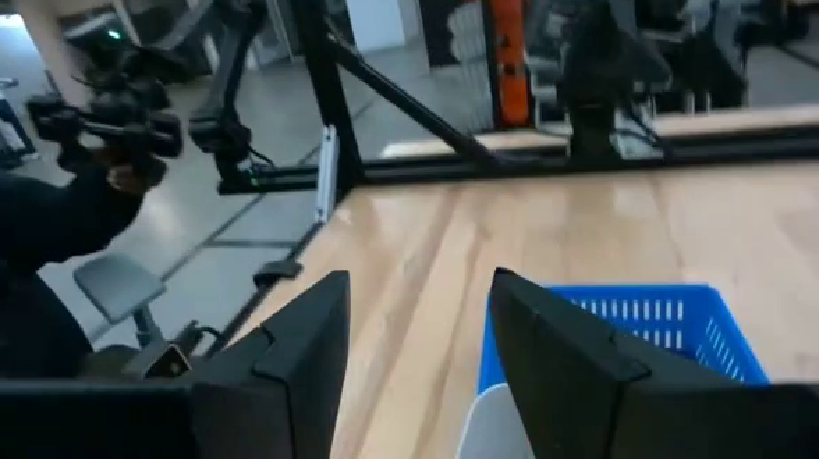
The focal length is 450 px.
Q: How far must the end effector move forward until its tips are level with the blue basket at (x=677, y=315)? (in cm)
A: Around 17.0 centimeters.
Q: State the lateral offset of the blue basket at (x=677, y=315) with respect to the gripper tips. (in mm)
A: 200 millimeters to the right.
